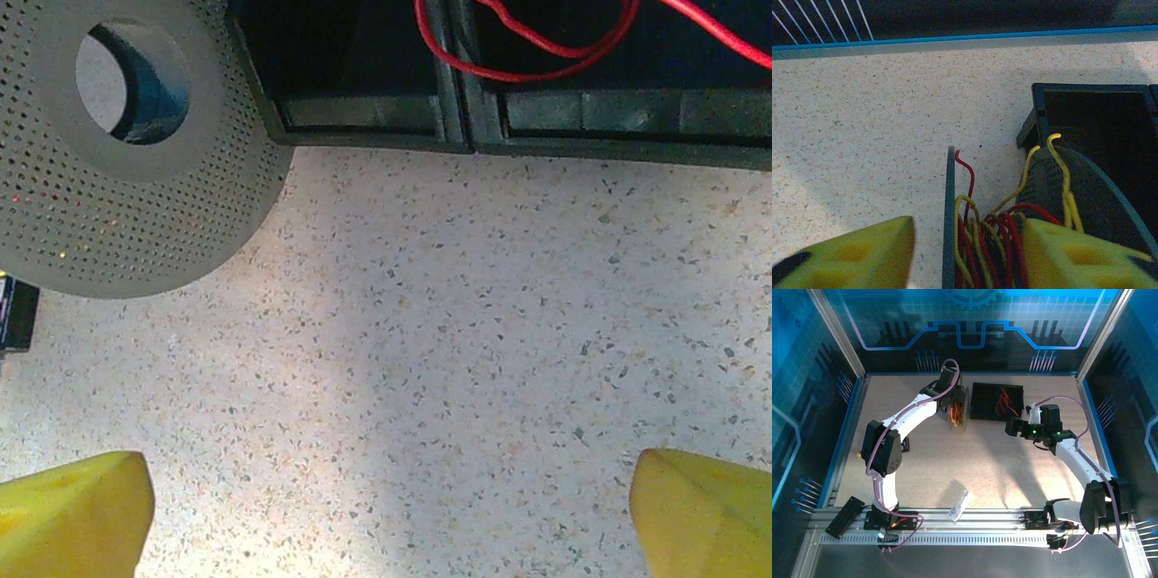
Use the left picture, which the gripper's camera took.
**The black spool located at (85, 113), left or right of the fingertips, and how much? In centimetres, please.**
left by 12.6

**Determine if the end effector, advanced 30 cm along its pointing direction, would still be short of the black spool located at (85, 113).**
No.

